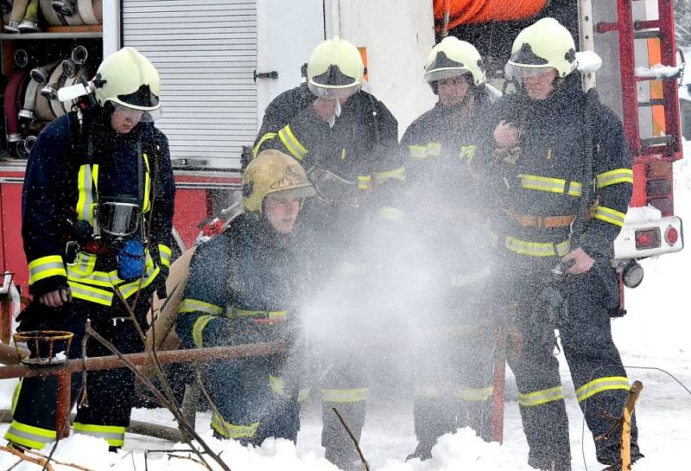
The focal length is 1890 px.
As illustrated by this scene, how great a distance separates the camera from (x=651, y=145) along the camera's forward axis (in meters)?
12.5

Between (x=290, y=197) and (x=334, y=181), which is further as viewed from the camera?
(x=334, y=181)

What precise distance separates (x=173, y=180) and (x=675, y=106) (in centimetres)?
540

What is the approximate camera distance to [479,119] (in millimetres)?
9266

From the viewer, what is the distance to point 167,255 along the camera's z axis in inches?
316

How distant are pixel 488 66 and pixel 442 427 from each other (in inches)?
210

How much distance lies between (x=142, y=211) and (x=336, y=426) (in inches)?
69.5

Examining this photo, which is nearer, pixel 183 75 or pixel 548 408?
pixel 548 408

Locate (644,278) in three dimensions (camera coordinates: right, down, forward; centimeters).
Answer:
(331, 48, 2091)

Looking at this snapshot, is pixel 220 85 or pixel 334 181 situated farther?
pixel 220 85

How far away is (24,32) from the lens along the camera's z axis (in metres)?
14.5

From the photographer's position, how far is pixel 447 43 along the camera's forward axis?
9437 millimetres

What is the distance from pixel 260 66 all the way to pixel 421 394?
8.52 ft

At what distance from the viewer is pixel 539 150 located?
8445 millimetres

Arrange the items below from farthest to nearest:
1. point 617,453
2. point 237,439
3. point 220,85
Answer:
point 220,85 > point 617,453 > point 237,439

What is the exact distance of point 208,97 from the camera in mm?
11672

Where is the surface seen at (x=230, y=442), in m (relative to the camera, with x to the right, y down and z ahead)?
(-0.35, 0.62, 5.67)

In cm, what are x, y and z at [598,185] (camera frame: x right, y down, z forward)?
(113, -22, 848)

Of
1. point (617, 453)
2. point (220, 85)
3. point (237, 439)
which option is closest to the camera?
point (237, 439)

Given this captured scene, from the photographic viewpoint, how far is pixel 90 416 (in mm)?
7492

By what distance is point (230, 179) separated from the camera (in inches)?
451

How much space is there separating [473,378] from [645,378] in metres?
3.48

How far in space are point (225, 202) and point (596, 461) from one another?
341 centimetres
